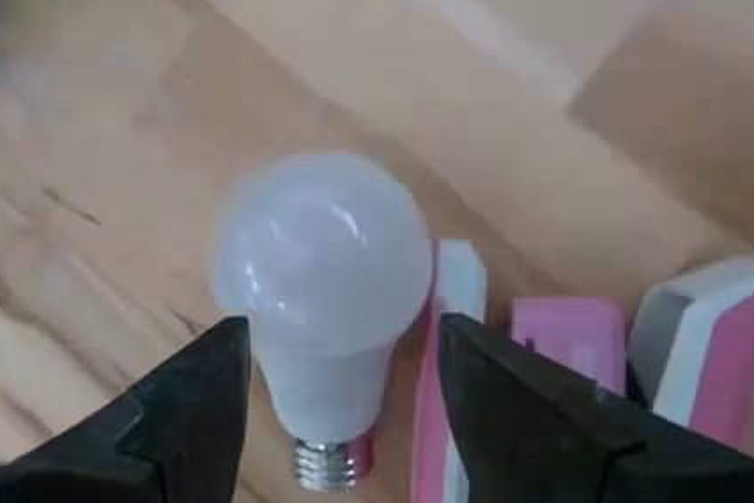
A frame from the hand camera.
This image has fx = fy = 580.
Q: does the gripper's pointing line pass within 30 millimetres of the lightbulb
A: yes
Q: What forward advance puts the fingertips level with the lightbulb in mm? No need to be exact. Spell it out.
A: twenty-six millimetres
